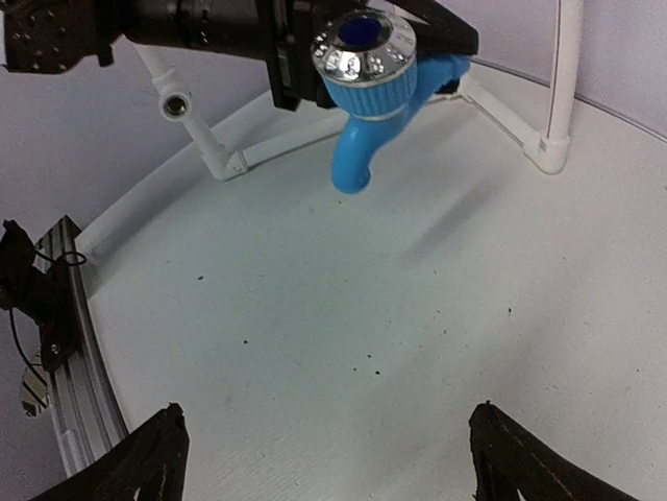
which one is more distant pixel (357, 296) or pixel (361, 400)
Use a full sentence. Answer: Between pixel (357, 296) and pixel (361, 400), the one lying at greater depth is pixel (357, 296).
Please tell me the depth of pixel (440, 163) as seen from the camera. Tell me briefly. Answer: The camera's distance to pixel (440, 163) comes out to 0.397 m.
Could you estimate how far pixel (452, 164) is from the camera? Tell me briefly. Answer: Pixel (452, 164) appears at a camera distance of 0.391 m.
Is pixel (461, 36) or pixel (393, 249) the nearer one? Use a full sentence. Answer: Between pixel (393, 249) and pixel (461, 36), the nearer to the camera turns out to be pixel (461, 36).
